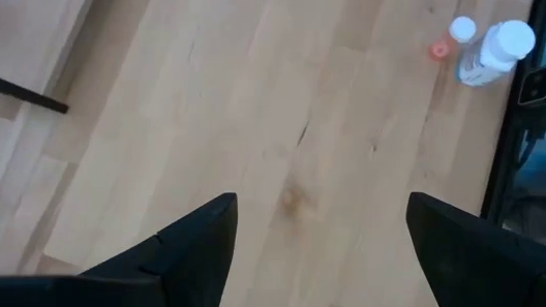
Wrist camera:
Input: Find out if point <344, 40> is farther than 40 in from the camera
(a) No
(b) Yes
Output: (a)
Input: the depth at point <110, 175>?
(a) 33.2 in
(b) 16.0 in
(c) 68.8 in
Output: (b)
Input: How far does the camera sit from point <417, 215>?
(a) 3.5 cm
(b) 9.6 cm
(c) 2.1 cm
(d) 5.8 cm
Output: (b)
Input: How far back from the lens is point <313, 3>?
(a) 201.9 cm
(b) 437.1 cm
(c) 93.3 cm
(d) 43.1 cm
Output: (d)
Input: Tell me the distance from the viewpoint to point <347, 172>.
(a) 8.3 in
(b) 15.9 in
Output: (b)
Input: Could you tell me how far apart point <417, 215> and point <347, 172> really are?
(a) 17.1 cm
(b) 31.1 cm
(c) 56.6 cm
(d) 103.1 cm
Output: (b)
